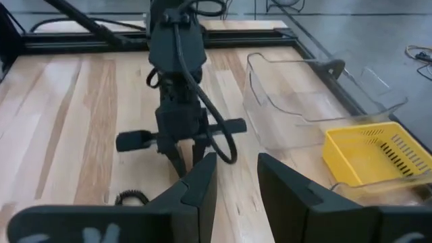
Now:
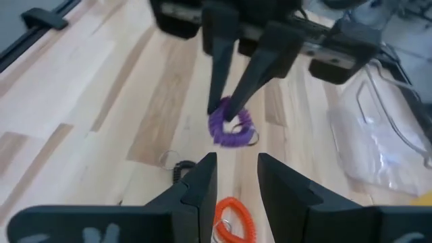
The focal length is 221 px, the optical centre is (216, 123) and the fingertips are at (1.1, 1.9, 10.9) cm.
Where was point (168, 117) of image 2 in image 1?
[102, 161]
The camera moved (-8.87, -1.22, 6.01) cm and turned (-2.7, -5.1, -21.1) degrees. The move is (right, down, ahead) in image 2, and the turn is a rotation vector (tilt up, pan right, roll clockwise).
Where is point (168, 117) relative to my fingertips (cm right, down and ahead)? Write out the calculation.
In image 1: (102, 161)
Lens distortion: small
Corrected for the turn = (102, 161) rotated by (2.7, 5.1, 21.1) degrees = (122, 111)
Shift in x = 122 − 168 = -46 px
Pixels from centre = 122 − 216 = -94 px
Depth = (focal length × move right − pixels from centre × move ahead) ÷ shift = (221 × (-8.87) − (-94) × 6.01) ÷ (-46) = (-1960.27 − (-564.94)) ÷ (-46) = -1395.33 ÷ (-46) = 30.3 cm
Right of the camera = (x − centre x) × depth ÷ focal length = (168 − 216) × 30.3 ÷ 221 = -6.6 cm
Down from the camera = (y − centre y) × depth ÷ focal length = (117 − 123) × 30.3 ÷ 221 = -0.8 cm
From the fingertips = (right, down, depth) − fingertips = (-6.6, -0.8, 30.3) − (1.1, 1.9, 10.9) = (-7.7, -2.7, 19.4) cm
If I closed now, would that point be between the fingertips? no
